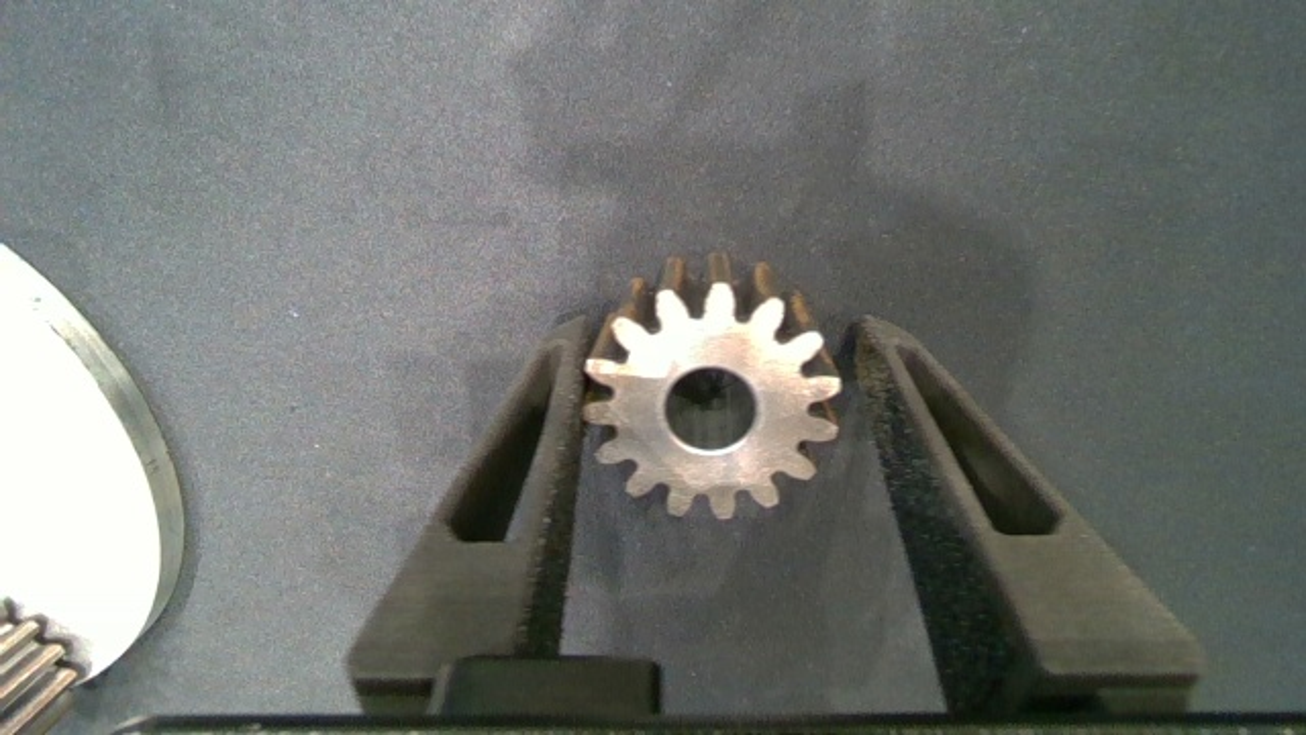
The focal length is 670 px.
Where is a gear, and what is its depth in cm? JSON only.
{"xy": [715, 421], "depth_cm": 11.8}
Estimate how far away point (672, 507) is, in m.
0.115
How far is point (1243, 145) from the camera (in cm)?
11.2
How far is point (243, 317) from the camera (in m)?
0.134
